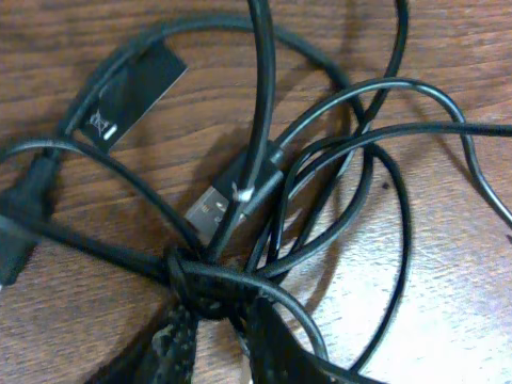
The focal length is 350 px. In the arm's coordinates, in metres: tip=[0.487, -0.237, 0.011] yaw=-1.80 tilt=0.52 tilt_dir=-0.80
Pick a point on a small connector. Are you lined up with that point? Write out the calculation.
Small connector: at (204, 214)
Where the gripper would land: (223, 311)
Gap right in the image ≈ -0.003 m
Gap up in the image ≈ 0.026 m
Image right, in the arm's axes = (cos(yaw), sin(yaw)) = (cos(-1.80), sin(-1.80)) = (-0.227, -0.974)
Image up, in the arm's axes = (-sin(yaw), cos(yaw)) = (0.974, -0.227)
Move = gap right · image right + gap up · image up = -0.003 · (-0.227, -0.974) + 0.026 · (0.974, -0.227) = (0.026, -0.003) m
Target = tip + move = (0.487, -0.237) + (0.026, -0.003) = (0.513, -0.240) m
Distance to move = √(0.026² + (-0.003)²) = 0.026 m
Lined up (within 0.02 m)? 0.026 ≥ 0.02, so no
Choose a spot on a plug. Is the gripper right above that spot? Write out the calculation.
Plug: at (2, 250)
Where the gripper would land: (223, 311)
Gap right in the image ≈ -0.057 m
Gap up in the image ≈ 0.017 m
Image right, in the arm's axes = (cos(yaw), sin(yaw)) = (cos(-1.80), sin(-1.80)) = (-0.227, -0.974)
Image up, in the arm's axes = (-sin(yaw), cos(yaw)) = (0.974, -0.227)
Move = gap right · image right + gap up · image up = -0.057 · (-0.227, -0.974) + 0.017 · (0.974, -0.227) = (0.029, 0.052) m
Target = tip + move = (0.487, -0.237) + (0.029, 0.052) = (0.516, -0.185) m
Distance to move = √(0.029² + 0.052²) = 0.060 m
Lined up (within 0.02 m)? 0.060 ≥ 0.02, so no
